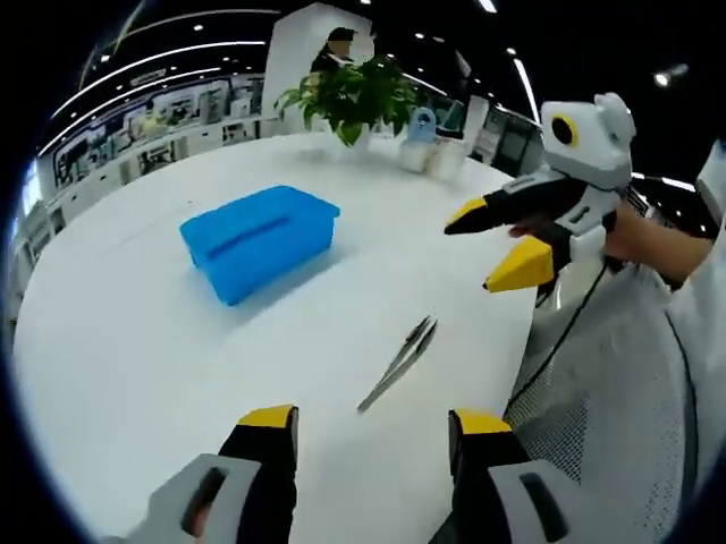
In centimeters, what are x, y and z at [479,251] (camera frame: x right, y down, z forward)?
(17.6, -7.2, 38.0)

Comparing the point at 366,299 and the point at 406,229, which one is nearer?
the point at 366,299

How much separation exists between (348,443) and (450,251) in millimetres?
305

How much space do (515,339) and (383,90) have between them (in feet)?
2.072

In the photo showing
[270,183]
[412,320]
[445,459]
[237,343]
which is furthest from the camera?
[270,183]

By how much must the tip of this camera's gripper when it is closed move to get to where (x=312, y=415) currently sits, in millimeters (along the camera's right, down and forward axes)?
(-51, 33, 43)

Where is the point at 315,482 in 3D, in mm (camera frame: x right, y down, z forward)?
(-41, 129, 123)

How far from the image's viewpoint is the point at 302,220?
0.317 metres

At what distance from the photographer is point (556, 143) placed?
0.123m

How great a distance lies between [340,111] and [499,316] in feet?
1.937

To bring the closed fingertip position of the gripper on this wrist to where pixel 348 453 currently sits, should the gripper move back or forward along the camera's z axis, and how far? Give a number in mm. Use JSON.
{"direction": "forward", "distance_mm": 27}

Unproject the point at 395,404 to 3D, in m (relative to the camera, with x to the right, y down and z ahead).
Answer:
(0.015, 0.089, 0.178)

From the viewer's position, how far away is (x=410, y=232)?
37.1 centimetres

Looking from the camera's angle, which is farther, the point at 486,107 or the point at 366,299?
the point at 486,107

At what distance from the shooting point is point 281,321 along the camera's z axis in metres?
0.212

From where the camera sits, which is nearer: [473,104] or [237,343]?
[237,343]

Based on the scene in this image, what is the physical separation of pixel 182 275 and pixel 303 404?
21.7cm

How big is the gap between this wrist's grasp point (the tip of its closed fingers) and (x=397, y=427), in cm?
6.7

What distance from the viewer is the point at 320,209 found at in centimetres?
28.7

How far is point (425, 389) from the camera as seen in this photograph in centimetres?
19.1

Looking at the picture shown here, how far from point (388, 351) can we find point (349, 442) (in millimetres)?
89

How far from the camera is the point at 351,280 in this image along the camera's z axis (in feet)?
0.881

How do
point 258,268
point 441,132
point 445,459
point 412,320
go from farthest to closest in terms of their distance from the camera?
1. point 441,132
2. point 412,320
3. point 258,268
4. point 445,459

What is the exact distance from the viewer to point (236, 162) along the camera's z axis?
53.4 cm

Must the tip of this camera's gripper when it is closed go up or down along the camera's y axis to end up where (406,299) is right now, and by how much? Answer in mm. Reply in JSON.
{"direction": "up", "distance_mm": 51}

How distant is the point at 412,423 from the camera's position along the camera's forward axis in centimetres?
16.8

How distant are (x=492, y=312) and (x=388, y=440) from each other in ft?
0.664
